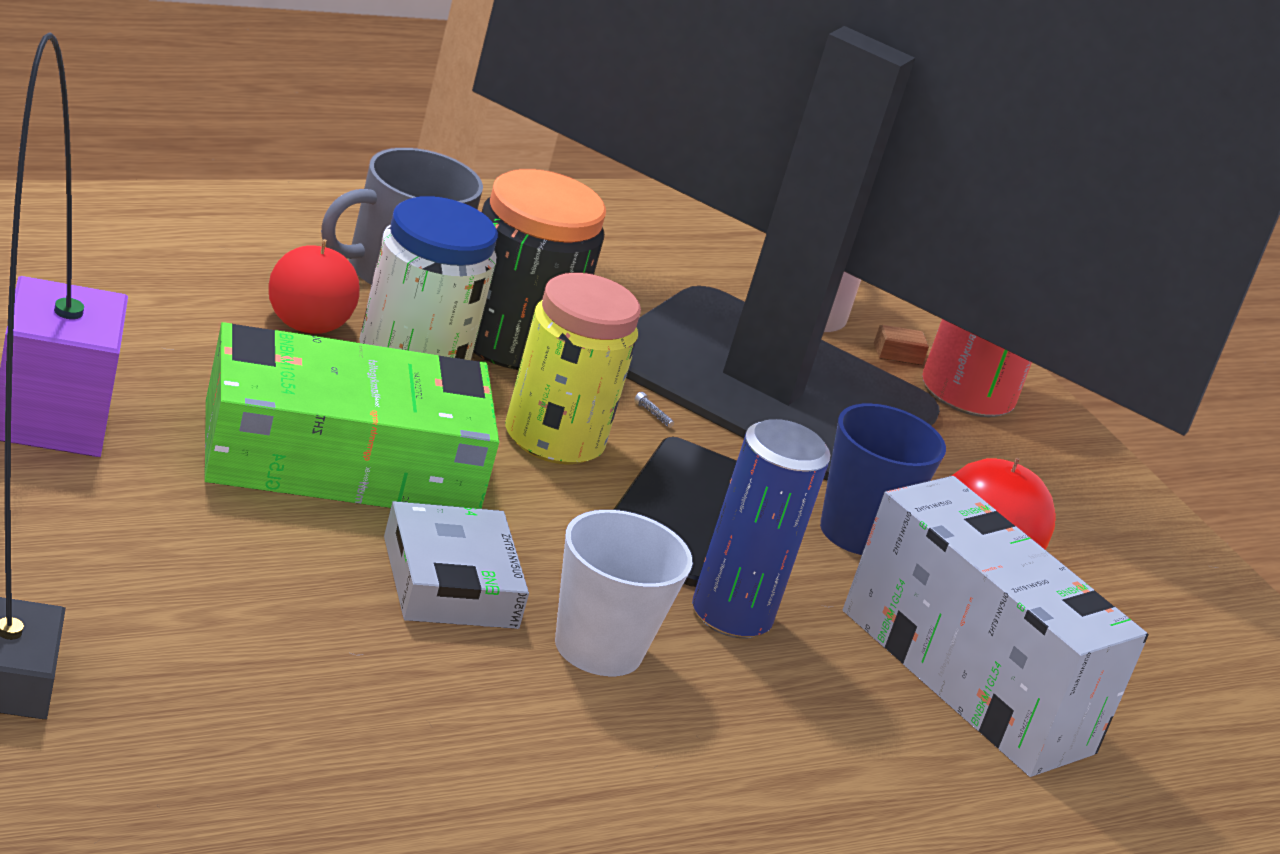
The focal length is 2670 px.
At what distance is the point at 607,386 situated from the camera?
1753mm

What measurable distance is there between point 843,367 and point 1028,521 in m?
0.267

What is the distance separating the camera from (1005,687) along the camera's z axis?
1617 millimetres

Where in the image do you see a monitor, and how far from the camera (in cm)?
(929, 179), 182.4 cm

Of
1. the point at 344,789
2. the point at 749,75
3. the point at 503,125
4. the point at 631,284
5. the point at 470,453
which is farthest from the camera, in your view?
the point at 503,125

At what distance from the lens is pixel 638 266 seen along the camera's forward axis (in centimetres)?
205.8

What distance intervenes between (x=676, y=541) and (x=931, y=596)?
17.2 centimetres

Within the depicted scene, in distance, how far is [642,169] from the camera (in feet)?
6.338

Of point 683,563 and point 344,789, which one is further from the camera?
point 683,563

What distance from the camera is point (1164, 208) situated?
1749mm

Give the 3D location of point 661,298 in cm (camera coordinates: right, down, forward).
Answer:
(1.6, -9.7, 202.3)

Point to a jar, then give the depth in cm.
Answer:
(534,252), 182.1 cm

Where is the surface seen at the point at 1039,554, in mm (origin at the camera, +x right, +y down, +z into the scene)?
(247, 79, 1652)

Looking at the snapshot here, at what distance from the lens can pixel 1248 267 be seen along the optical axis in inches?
68.31

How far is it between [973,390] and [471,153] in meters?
1.619

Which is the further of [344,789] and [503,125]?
[503,125]

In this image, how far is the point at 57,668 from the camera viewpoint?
4.812 ft

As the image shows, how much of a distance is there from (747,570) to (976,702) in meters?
0.163

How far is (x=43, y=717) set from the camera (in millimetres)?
1424
